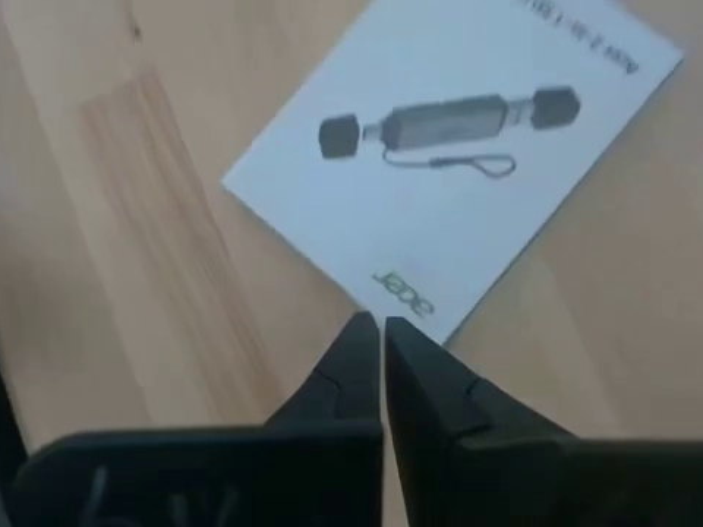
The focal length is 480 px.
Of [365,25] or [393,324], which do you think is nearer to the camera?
[393,324]

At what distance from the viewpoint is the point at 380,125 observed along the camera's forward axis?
0.142 m

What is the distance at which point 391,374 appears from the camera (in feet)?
0.285

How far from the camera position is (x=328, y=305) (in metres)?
0.155

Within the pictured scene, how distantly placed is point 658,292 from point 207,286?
0.142 metres

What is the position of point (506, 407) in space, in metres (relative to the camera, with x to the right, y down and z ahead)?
(0.021, 0.020, 0.066)

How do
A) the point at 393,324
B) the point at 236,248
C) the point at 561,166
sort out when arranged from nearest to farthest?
the point at 393,324 → the point at 561,166 → the point at 236,248

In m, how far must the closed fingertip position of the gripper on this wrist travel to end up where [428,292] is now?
0.033

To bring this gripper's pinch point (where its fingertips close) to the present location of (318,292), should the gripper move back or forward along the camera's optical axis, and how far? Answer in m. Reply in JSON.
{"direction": "forward", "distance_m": 0.046}

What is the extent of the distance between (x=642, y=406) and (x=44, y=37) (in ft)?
0.780

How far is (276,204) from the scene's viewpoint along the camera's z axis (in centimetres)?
14.5

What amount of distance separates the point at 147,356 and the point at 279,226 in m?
0.065

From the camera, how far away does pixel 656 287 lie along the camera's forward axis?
0.145 meters

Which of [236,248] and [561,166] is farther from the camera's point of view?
[236,248]

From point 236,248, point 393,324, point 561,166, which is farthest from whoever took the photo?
point 236,248

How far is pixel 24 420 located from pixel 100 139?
0.101 meters

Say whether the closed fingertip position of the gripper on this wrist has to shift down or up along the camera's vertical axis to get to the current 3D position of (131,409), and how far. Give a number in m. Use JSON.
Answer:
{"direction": "down", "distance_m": 0.031}

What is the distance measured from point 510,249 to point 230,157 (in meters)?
0.095

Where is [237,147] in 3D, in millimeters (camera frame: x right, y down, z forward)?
(-39, -40, 162)

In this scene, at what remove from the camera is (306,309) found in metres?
0.155

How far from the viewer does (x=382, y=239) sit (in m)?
0.140

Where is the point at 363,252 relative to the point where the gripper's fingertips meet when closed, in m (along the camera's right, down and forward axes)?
(-0.005, -0.021, 0.031)

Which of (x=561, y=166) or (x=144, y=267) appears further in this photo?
(x=144, y=267)

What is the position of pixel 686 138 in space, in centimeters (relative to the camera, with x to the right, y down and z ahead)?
(10.3, -3.9, 14.8)

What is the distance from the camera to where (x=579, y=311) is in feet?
0.481

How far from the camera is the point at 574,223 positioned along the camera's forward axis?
0.149 m

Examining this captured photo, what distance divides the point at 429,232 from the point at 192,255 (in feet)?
0.261
